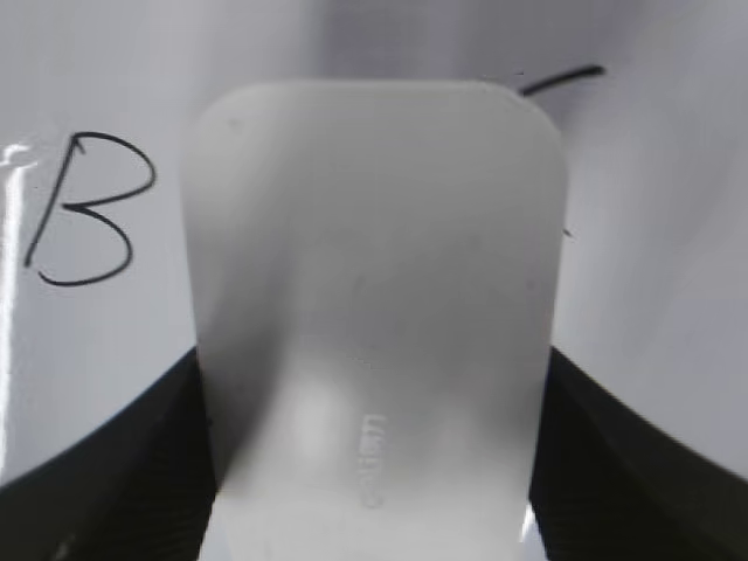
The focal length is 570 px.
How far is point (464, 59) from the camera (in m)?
0.170
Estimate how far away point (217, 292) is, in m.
0.099
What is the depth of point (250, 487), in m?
0.113
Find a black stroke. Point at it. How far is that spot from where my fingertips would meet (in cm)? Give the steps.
Where the fingertips would meet: at (371, 379), depth ≈ 12.1 cm
Black stroke: at (561, 80), depth ≈ 17.0 cm
Forward = object depth − fingertip depth = 17.0 − 12.1 = 4.9 cm
Right of the fingertips ≈ 5.6 cm
Down from the fingertips ≈ -7.8 cm
Straight-line distance = √(forward² + right² + down²) = √(4.9² + 5.6² + (-7.8)²) = 10.8 cm
